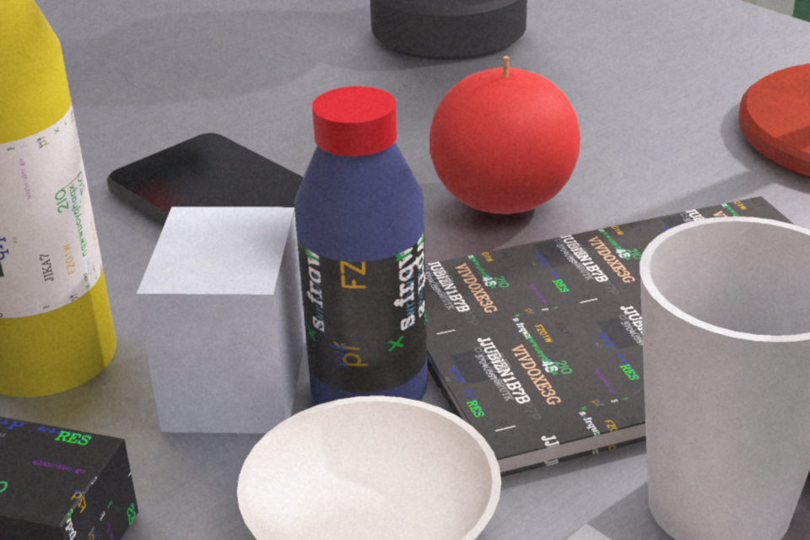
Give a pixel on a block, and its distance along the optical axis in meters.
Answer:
(224, 319), 0.457 meters

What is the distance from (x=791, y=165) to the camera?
25.47 inches

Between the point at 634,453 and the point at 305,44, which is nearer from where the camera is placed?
the point at 634,453

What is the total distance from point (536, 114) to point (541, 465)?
18.7 cm

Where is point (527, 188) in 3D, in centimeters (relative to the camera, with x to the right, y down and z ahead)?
(5.8, -3.9, 59.0)

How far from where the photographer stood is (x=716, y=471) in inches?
15.83

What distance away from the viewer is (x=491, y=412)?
479 mm

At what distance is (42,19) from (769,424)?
0.957ft

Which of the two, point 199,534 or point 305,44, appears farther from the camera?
point 305,44

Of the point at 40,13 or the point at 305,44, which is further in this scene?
the point at 305,44

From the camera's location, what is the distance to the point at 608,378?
494 millimetres

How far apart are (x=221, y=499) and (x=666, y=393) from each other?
6.62 inches

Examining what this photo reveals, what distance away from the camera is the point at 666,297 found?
0.42m

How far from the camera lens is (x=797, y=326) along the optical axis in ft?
1.40

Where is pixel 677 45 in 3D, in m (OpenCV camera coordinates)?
(0.174, -0.143, 0.793)

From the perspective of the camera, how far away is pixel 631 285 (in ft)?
1.80

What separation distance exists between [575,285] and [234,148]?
21.9cm

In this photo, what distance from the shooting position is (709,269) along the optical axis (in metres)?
0.43
